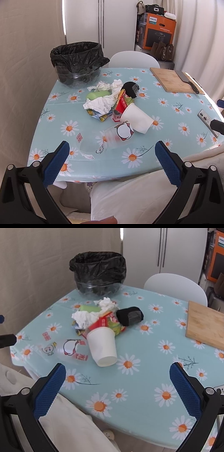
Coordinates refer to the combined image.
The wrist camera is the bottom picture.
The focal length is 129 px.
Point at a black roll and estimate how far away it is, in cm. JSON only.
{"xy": [129, 315], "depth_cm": 41.8}
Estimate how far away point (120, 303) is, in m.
0.557
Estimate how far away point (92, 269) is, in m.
0.453
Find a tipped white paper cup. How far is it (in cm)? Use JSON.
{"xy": [102, 346], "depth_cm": 31.5}
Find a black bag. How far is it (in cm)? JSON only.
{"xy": [98, 272], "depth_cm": 46.6}
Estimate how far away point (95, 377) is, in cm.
31.0
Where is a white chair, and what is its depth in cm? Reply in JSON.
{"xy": [175, 287], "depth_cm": 65.4}
